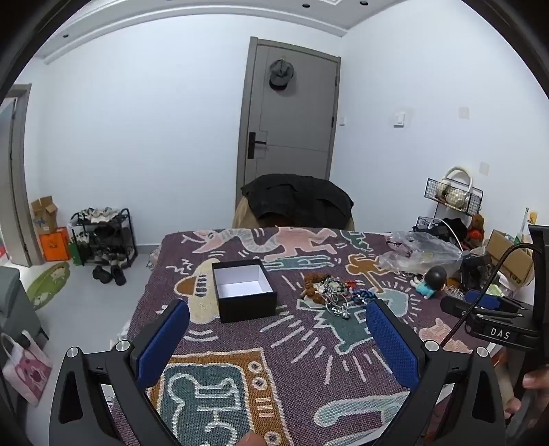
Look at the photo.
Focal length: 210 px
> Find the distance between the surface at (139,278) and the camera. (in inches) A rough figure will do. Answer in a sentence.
From the lens, the surface at (139,278) is about 58 in away.
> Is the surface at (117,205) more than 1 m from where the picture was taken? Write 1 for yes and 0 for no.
1
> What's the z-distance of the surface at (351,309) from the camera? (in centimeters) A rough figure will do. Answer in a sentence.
The distance from the camera to the surface at (351,309) is 40 cm.
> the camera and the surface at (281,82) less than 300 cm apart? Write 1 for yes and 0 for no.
1
